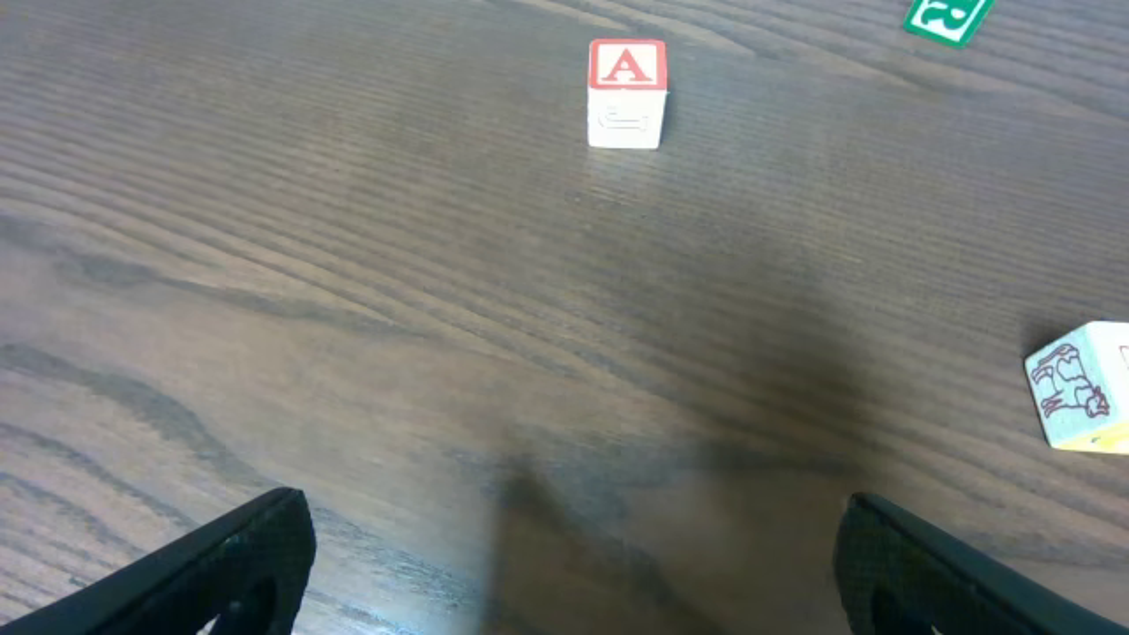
breadth of the block ... 1.2 inches
